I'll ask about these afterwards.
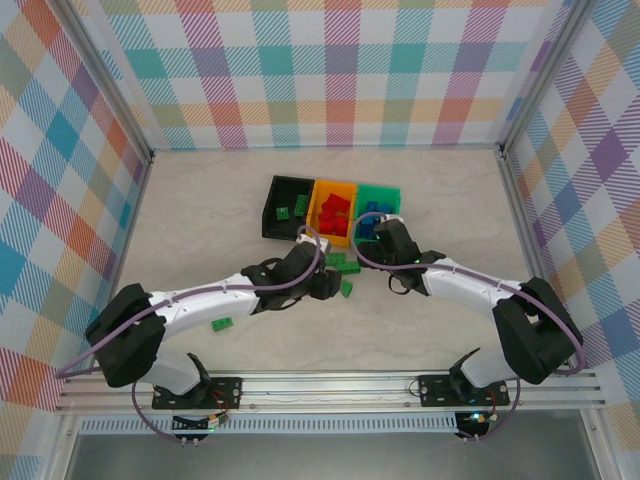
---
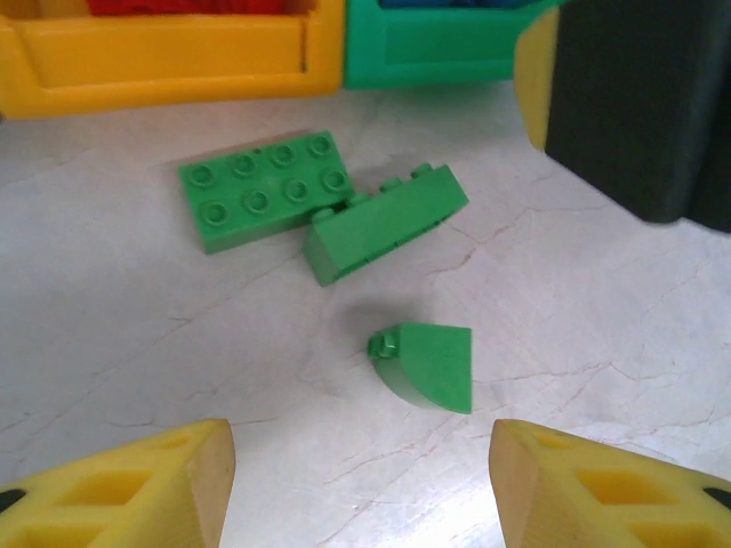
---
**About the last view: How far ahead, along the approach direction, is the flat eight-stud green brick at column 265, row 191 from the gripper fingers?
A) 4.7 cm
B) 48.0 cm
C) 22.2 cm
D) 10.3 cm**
D

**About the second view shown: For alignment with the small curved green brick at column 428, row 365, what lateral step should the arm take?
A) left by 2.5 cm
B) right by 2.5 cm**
B

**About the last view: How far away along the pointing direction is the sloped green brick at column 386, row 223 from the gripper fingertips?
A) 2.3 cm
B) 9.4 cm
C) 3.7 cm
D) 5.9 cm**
B

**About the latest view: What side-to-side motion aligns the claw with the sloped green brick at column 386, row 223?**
Right by 1.0 cm

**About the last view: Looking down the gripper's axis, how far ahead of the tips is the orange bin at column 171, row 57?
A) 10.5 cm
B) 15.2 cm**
A

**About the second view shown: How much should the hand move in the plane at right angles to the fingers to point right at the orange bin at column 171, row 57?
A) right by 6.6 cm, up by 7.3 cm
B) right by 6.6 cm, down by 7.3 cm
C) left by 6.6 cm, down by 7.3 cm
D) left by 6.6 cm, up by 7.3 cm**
D

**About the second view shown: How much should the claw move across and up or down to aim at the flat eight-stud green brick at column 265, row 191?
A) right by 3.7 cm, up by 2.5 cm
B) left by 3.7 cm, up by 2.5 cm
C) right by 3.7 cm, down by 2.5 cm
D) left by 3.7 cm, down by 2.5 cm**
B

